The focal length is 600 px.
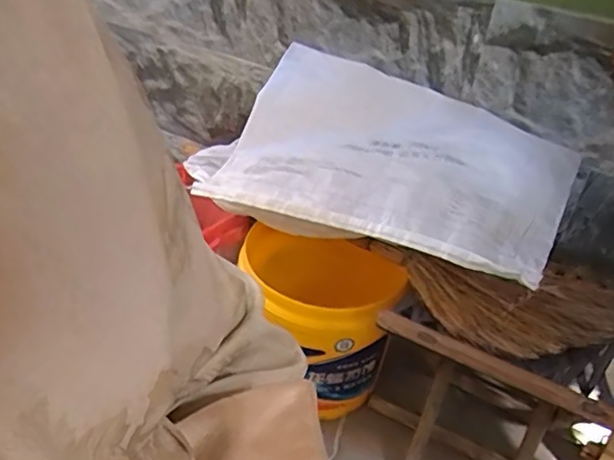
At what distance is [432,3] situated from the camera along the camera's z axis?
0.839 metres

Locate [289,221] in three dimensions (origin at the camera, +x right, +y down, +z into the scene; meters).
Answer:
(-0.023, -0.012, 0.800)

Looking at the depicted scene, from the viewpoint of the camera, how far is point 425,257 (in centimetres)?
81.2

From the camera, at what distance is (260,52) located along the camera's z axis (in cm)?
105.3

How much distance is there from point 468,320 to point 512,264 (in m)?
0.095

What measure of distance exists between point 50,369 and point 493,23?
84.1cm

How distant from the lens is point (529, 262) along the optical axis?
0.688m

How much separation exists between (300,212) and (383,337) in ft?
0.779

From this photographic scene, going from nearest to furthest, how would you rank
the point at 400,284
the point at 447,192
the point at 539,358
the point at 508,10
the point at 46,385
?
the point at 46,385 < the point at 539,358 < the point at 447,192 < the point at 508,10 < the point at 400,284

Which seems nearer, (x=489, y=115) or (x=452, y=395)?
(x=489, y=115)

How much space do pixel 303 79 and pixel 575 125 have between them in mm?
416

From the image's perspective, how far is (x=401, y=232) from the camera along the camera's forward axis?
0.700m

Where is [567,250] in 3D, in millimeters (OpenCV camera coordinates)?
(414, 33, 947)

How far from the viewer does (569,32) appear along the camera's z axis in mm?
769

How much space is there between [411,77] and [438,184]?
0.800 feet

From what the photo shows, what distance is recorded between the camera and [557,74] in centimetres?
82.3

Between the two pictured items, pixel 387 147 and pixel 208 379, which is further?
pixel 387 147

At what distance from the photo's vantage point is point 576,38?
77.3 centimetres

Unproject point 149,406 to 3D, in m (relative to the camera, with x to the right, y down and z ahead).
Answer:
(-0.050, 0.056, 0.189)

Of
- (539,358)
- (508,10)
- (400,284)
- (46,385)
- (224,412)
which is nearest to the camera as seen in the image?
(46,385)

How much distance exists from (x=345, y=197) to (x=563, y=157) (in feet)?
1.007

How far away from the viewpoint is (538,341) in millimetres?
680

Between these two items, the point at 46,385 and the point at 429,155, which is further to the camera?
the point at 429,155
